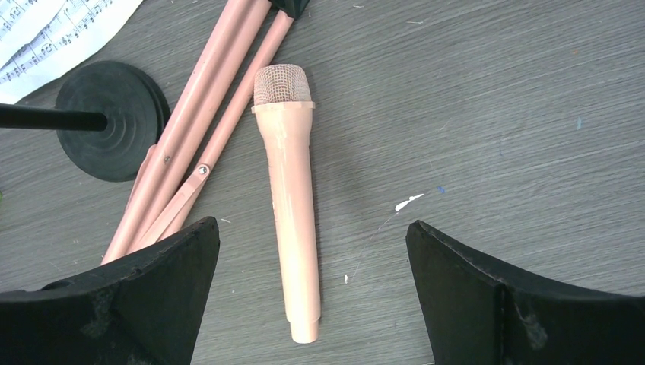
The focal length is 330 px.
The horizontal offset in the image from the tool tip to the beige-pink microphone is 17 millimeters to the left.
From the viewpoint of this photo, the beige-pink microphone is 260 millimeters away.
